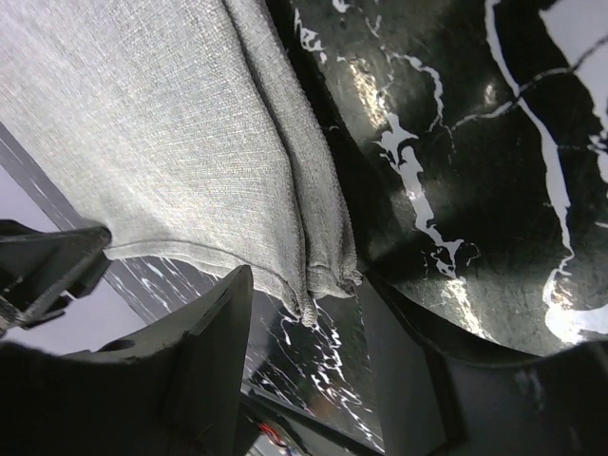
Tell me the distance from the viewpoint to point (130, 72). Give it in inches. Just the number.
6
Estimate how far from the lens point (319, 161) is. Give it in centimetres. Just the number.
12
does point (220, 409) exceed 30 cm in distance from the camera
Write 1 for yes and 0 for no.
0
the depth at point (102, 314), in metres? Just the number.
0.67
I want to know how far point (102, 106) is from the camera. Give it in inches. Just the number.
7
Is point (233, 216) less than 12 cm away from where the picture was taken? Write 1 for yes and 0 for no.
0
